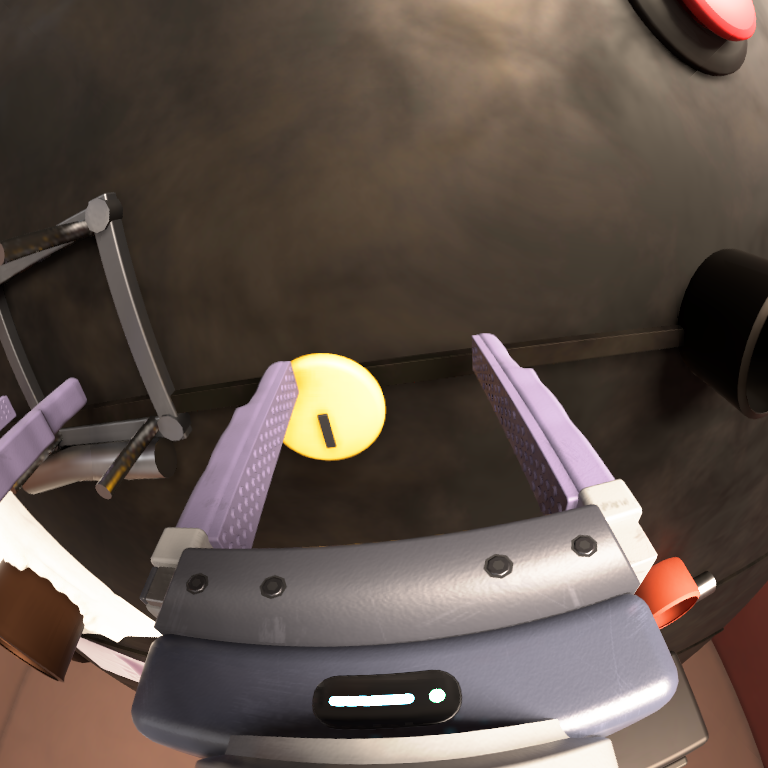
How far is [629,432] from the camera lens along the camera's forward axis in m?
0.219

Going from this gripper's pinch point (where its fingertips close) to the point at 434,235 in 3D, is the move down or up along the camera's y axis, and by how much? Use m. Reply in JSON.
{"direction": "up", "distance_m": 0.059}

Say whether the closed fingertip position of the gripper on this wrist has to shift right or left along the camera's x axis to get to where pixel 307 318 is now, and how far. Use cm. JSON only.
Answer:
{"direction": "left", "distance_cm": 3.7}

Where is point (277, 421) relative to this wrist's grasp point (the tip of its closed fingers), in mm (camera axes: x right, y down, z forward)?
(-39, 23, -33)

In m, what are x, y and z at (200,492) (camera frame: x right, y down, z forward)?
(-0.050, 0.030, 0.092)

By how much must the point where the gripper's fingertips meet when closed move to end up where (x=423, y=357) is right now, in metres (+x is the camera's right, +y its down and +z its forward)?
(0.020, -0.004, 0.017)

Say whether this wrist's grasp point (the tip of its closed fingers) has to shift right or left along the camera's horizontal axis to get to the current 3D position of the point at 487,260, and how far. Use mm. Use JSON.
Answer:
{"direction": "right", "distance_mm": 50}

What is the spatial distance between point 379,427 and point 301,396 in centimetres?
4.1

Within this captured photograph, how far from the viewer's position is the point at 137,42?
10.3 centimetres

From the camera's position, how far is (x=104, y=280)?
16.3 centimetres

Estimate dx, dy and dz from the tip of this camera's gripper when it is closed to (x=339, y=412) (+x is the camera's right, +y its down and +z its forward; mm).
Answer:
(-21, 22, 11)

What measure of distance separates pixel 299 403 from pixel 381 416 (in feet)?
0.131

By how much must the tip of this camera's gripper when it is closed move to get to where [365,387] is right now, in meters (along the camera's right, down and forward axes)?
(-0.008, 0.010, 0.005)

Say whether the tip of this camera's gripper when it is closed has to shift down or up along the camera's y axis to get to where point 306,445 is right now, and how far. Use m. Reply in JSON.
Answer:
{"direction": "down", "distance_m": 0.040}

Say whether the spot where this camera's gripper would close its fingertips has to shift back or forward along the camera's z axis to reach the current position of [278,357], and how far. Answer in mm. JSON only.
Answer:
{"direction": "forward", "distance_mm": 21}

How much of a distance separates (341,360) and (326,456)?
0.054m

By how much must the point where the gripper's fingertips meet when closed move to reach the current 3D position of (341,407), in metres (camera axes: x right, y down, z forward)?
(-0.020, 0.020, 0.010)

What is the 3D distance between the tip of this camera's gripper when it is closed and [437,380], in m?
0.042

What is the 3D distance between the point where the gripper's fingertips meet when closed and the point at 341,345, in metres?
0.030

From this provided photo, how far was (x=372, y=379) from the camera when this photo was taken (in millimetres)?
175
